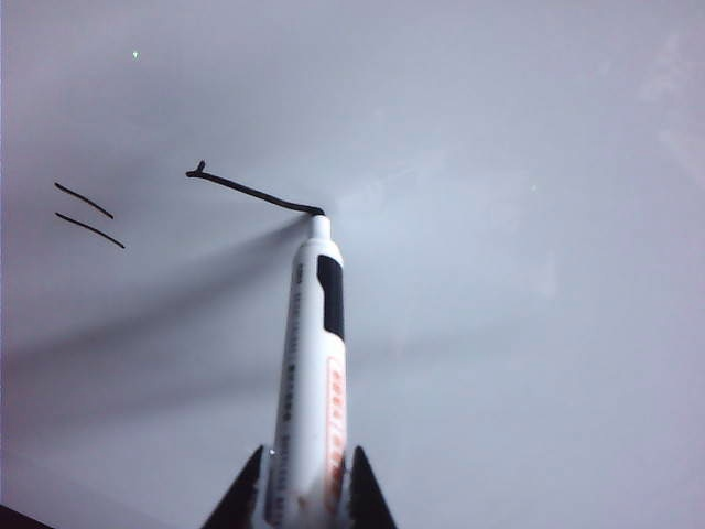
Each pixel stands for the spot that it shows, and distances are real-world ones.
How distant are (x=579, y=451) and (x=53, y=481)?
0.323 meters

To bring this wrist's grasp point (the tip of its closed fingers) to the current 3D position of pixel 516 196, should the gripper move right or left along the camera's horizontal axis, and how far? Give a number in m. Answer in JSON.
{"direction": "right", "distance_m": 0.057}

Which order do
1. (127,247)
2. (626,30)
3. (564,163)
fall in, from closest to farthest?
1. (626,30)
2. (564,163)
3. (127,247)

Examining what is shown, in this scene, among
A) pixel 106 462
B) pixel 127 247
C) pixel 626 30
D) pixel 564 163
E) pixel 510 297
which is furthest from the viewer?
pixel 106 462

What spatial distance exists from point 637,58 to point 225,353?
18.6 centimetres

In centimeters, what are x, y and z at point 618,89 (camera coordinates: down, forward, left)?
(-4.5, 13.2, -6.8)

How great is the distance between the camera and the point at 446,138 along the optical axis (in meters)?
0.149

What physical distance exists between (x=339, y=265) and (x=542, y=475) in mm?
143

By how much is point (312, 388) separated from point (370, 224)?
0.252 ft

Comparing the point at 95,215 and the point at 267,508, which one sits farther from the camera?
the point at 95,215

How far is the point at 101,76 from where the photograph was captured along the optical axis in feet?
0.543

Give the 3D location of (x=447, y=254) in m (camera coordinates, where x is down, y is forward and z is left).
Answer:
(-0.003, 0.169, -0.030)

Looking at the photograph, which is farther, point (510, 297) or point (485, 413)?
point (485, 413)

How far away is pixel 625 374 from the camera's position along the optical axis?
0.177 m

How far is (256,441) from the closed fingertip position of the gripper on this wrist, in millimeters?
172

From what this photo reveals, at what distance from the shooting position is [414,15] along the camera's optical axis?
13.5 centimetres

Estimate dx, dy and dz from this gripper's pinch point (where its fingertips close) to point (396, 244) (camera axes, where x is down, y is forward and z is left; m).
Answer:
(-0.044, 0.077, -0.022)

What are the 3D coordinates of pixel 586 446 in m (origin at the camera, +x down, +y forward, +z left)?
(0.073, 0.200, -0.090)

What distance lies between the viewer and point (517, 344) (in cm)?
18.2

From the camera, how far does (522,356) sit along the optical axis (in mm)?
184

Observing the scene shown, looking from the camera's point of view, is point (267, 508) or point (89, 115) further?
point (89, 115)

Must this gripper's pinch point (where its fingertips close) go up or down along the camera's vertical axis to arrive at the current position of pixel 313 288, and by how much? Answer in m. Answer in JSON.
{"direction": "up", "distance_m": 0.031}

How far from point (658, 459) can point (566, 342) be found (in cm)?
6.7

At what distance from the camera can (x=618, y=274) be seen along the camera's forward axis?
0.520ft

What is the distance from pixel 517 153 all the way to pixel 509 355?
7.7cm

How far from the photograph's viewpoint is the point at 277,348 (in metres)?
0.214

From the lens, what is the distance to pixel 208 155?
0.172m
